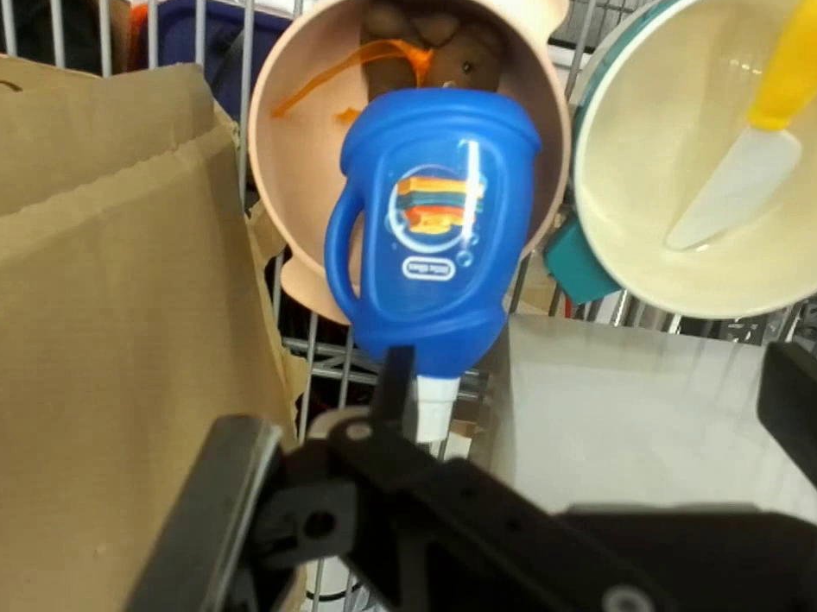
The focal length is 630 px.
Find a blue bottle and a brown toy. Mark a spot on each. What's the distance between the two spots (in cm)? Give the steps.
Blue bottle: pixel (442, 144), depth ≈ 21.6 cm
Brown toy: pixel (462, 39), depth ≈ 23.5 cm
Offset across the image ≈ 4.4 cm
Depth offset = 23.5 − 21.6 = 1.9 cm
Total distance = √(offset across the image² + depth offset²) = √(4.4² + 1.9²) = 4.8 cm
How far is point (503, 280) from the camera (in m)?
0.224
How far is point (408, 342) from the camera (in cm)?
21.8
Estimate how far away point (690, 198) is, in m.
0.283
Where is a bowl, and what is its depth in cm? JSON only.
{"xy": [673, 78], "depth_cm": 25.3}
